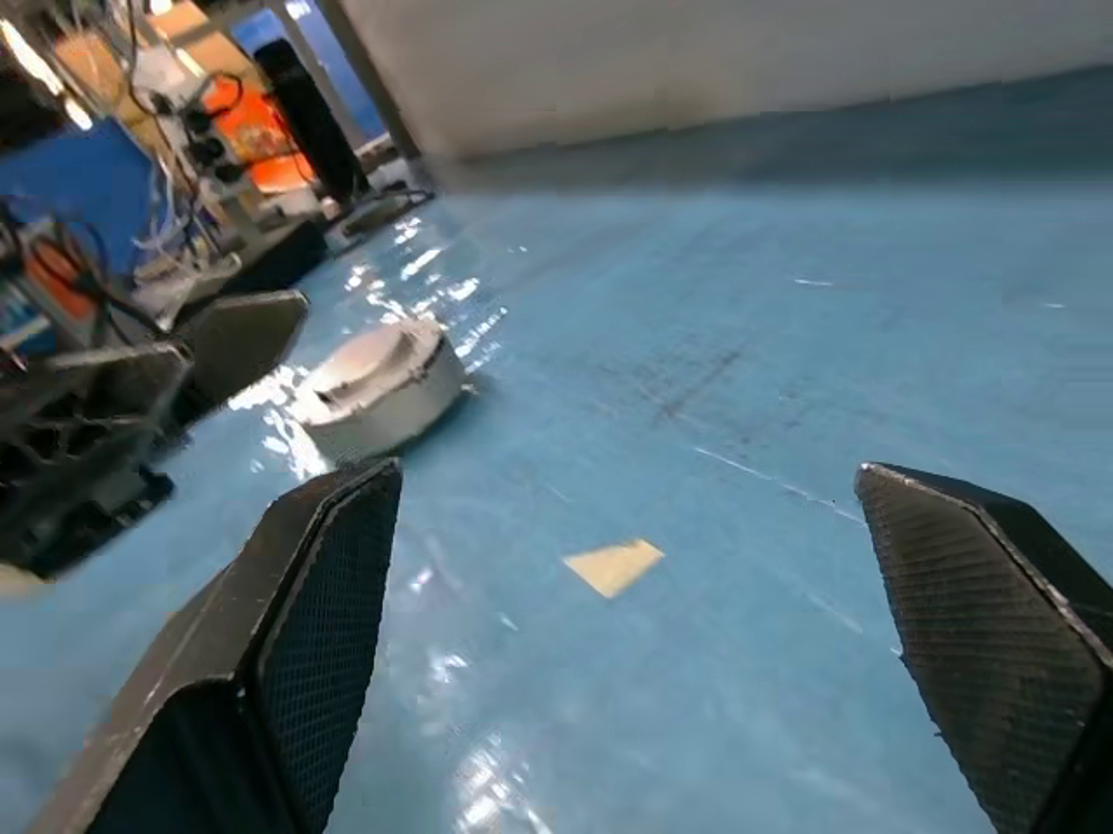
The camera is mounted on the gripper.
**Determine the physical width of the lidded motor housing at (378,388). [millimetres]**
Close to 88 millimetres.

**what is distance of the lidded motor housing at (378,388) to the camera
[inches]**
13.6 inches, roughly.

